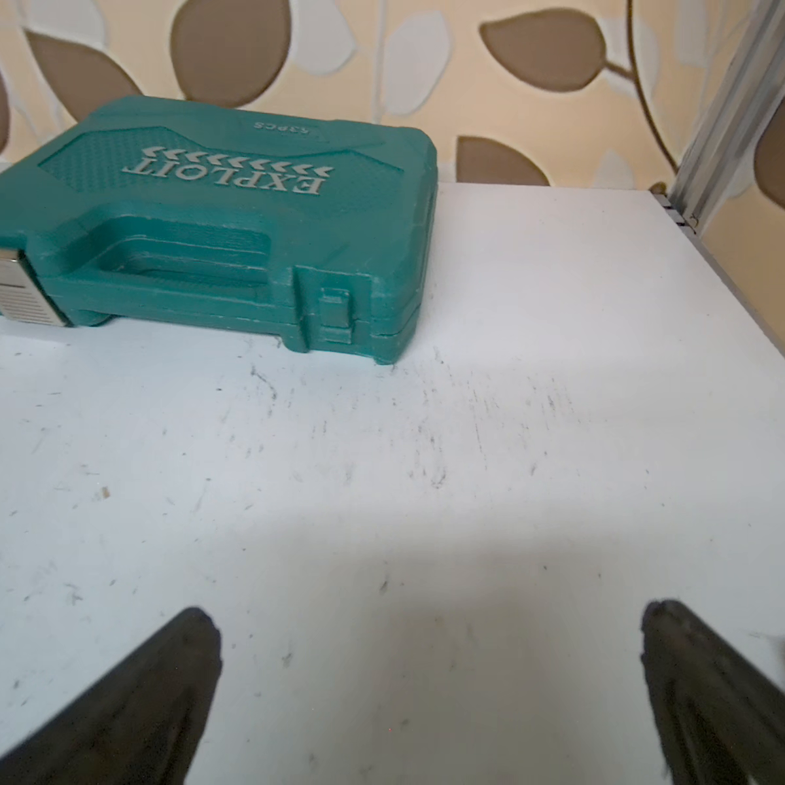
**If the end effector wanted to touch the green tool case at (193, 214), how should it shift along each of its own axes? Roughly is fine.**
The displacement from the fingertips to the green tool case in the end-effector frame is 13 centimetres to the left, 6 centimetres up and 19 centimetres forward.

